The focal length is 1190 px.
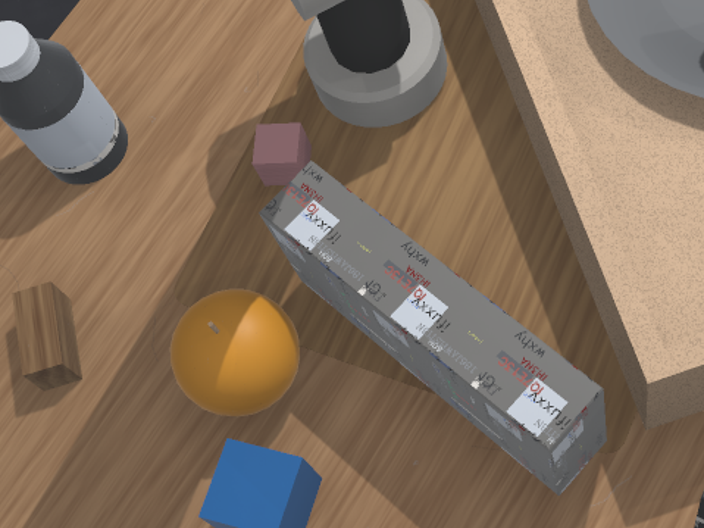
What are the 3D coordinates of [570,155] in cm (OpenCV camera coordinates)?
(11.0, -5.5, 59.1)

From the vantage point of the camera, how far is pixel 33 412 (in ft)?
2.235

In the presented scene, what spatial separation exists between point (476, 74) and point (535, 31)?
0.145ft

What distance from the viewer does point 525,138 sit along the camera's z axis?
0.687 metres

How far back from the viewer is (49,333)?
2.198ft

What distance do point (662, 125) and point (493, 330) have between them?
0.645ft

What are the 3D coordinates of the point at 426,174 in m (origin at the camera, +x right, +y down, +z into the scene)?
(0.044, -0.052, 0.691)

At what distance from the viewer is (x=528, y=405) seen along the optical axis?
1.741 ft

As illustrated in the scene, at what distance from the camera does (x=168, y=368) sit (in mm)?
675

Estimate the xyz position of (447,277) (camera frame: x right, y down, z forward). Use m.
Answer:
(0.046, 0.006, 0.566)

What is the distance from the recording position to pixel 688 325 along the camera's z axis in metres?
0.615

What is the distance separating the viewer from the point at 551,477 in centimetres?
56.7

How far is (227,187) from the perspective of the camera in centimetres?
71.6

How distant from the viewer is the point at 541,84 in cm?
61.2

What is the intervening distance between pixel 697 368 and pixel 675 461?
3.04 inches
